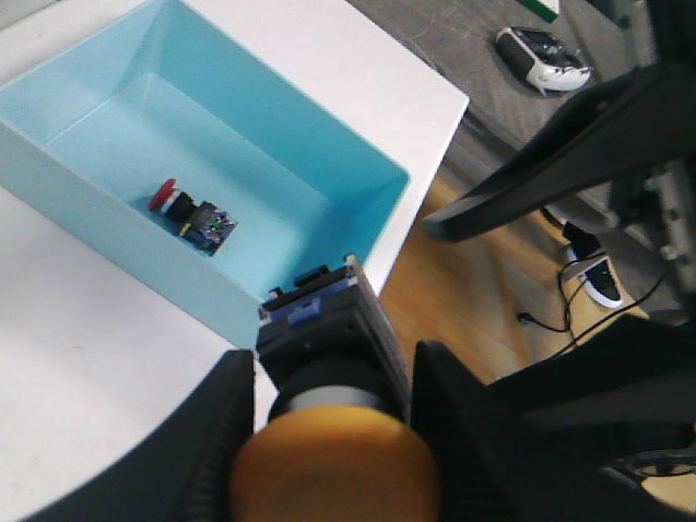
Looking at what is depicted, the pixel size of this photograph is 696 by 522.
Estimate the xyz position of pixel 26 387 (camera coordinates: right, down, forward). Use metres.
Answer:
(-0.235, 0.092, 0.401)

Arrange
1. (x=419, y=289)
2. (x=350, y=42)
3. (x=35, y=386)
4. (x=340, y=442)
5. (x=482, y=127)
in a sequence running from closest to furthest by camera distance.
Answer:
1. (x=340, y=442)
2. (x=35, y=386)
3. (x=350, y=42)
4. (x=482, y=127)
5. (x=419, y=289)

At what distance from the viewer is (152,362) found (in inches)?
17.74

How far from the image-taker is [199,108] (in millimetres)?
593

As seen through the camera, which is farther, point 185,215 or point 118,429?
point 185,215

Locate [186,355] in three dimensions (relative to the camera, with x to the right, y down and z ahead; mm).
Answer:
(-139, 81, 465)

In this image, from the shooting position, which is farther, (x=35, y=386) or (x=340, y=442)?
(x=35, y=386)

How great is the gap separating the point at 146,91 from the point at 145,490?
56.5 cm

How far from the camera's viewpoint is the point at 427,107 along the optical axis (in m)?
0.881

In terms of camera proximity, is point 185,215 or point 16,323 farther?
point 185,215

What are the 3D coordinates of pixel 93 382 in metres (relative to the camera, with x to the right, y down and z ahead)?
(-0.197, 0.094, 0.424)

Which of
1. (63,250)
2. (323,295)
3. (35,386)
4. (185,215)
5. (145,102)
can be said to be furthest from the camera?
(145,102)

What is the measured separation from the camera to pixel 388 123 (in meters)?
0.804

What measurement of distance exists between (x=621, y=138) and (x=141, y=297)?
416 millimetres

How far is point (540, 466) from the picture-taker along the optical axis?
0.073 m

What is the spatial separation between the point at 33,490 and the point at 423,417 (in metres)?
0.377

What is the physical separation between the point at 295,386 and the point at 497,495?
0.142 feet

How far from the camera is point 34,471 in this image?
0.383 meters

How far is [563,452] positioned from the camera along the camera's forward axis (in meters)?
0.076

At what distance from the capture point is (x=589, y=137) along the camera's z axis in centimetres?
14.6

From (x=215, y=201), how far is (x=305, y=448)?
496 millimetres

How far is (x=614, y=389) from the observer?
160 millimetres
